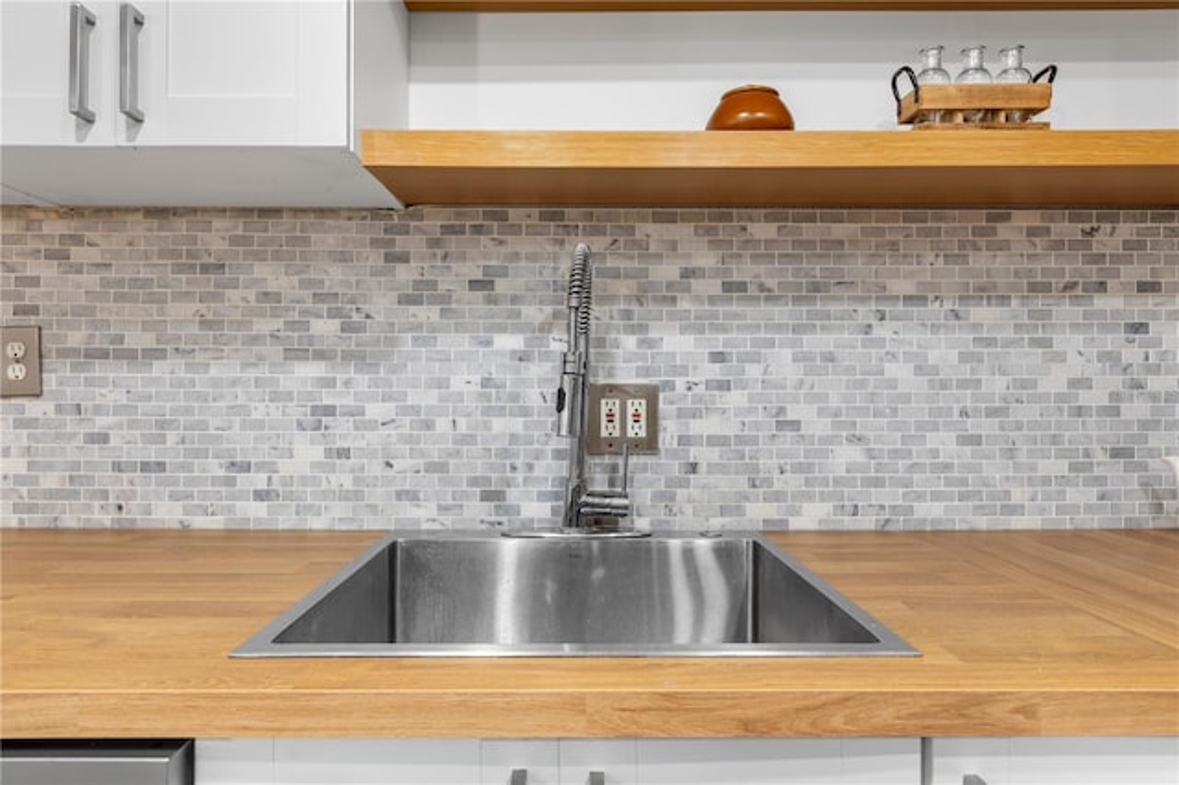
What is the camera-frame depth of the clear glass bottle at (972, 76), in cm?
128.9
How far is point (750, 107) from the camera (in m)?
1.288
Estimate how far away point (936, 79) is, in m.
1.308
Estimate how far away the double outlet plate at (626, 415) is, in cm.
146.7
